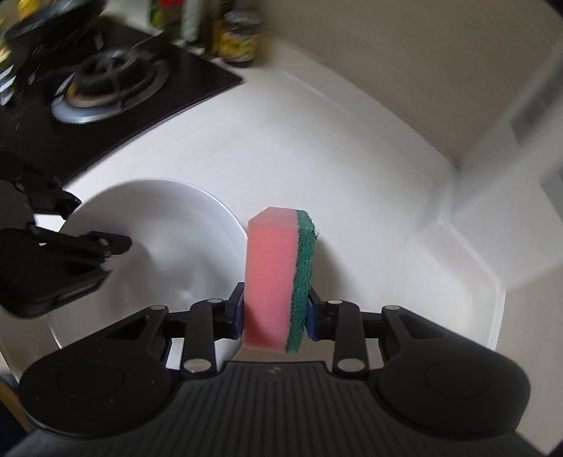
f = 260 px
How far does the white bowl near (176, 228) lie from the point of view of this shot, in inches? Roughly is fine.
About 8 in
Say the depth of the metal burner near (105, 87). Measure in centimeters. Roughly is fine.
About 28 cm
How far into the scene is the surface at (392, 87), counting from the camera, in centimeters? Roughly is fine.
About 35 cm
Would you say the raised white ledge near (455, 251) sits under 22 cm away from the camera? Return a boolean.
False
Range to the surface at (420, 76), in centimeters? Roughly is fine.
About 30 cm
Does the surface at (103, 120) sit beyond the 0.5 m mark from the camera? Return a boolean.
False
